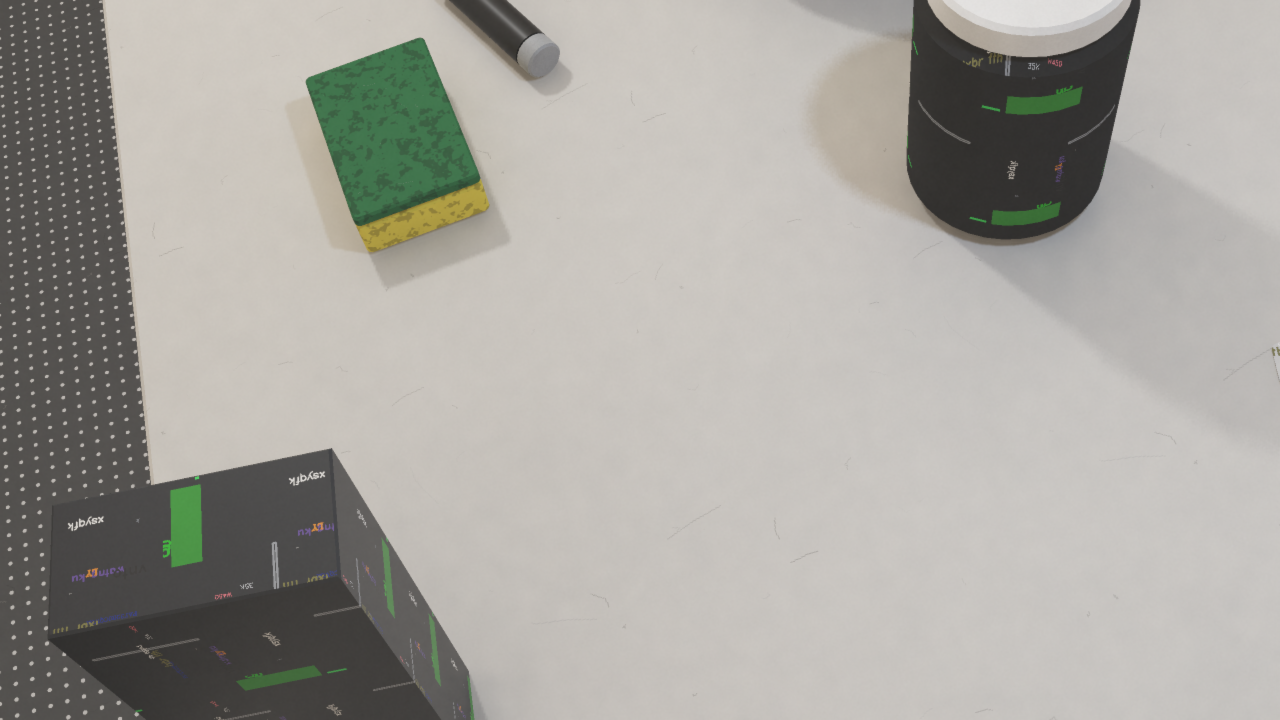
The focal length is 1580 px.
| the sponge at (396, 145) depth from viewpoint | 68.4 cm |
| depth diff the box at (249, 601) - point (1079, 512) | -17.7 cm |
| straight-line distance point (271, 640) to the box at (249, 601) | 2.7 cm |
